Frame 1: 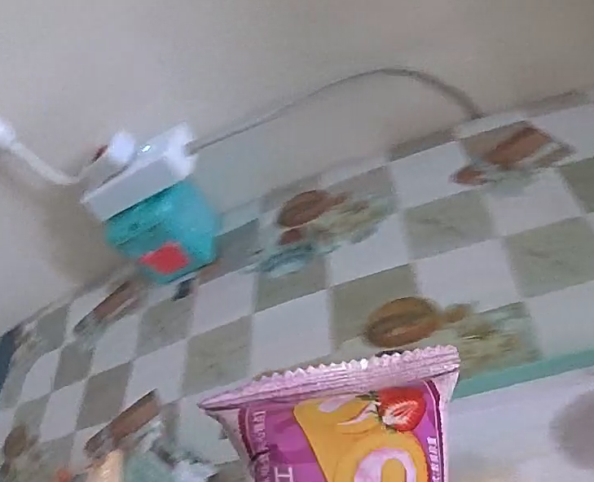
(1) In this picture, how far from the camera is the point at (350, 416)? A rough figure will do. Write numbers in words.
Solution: one hundred millimetres
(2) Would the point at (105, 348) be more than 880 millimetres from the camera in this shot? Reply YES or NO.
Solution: NO
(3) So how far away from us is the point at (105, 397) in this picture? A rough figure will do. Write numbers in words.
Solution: four hundred twenty-seven millimetres
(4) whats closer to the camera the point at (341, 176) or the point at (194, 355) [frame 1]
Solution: the point at (194, 355)
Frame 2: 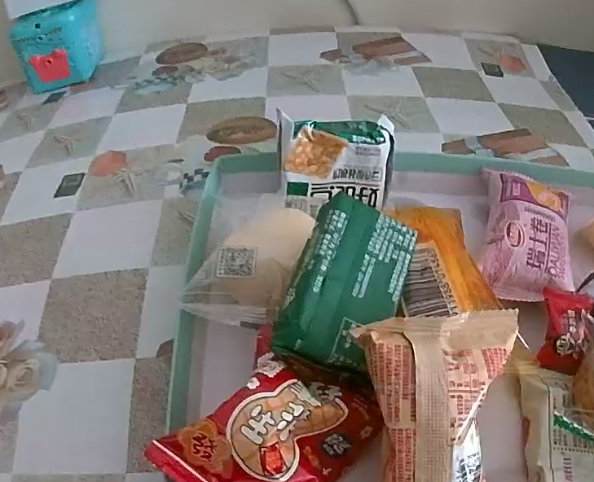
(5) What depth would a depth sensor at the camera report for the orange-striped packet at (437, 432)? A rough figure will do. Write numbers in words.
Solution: one hundred fifty-seven millimetres
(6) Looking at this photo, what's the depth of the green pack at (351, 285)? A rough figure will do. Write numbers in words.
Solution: two hundred one millimetres
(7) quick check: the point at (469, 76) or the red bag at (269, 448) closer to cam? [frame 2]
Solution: the red bag at (269, 448)
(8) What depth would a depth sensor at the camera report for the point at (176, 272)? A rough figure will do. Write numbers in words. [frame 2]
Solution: two hundred eighty-six millimetres
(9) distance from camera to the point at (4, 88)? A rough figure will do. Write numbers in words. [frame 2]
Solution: five hundred two millimetres
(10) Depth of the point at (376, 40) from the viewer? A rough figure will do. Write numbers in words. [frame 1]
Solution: four hundred sixteen millimetres
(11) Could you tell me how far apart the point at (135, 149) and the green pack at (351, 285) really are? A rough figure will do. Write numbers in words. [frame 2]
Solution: two hundred forty-seven millimetres
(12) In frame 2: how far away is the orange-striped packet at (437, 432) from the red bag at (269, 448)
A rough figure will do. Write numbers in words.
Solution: sixty millimetres
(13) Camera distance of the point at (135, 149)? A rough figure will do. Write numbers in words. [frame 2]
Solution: three hundred seventy-six millimetres
